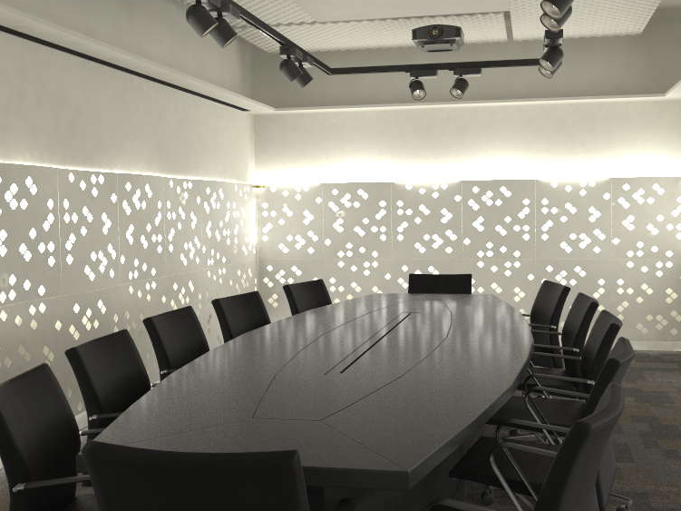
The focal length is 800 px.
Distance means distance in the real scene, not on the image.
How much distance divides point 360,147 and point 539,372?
3.54m

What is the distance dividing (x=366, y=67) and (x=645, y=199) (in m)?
2.59

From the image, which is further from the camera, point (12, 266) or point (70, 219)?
point (70, 219)

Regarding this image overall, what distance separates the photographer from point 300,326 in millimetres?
3650

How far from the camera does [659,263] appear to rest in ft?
21.0

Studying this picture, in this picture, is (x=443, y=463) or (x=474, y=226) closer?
(x=443, y=463)

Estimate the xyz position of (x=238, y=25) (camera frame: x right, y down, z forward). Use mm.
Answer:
(-719, -1629, 5766)

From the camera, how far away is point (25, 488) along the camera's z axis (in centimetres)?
189

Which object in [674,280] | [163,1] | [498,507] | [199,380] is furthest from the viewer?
[674,280]

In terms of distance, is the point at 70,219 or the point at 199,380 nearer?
the point at 199,380

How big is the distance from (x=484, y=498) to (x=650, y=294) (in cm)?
374

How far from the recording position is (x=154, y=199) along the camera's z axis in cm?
516

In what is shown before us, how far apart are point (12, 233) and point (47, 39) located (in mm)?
970

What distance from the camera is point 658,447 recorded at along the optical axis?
386 cm

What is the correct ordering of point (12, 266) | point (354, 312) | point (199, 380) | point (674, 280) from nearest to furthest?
point (199, 380), point (12, 266), point (354, 312), point (674, 280)

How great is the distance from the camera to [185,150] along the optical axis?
5.78 meters

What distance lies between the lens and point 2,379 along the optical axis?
146 inches

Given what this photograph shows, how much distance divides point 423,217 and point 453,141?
697 millimetres

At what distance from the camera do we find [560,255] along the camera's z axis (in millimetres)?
6441

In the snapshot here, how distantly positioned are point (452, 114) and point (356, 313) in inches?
125

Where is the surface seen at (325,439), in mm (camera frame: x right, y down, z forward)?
(-35, 421, 1836)

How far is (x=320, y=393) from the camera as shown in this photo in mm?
2302

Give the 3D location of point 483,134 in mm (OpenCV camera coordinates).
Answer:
(1198, -1008, 6686)
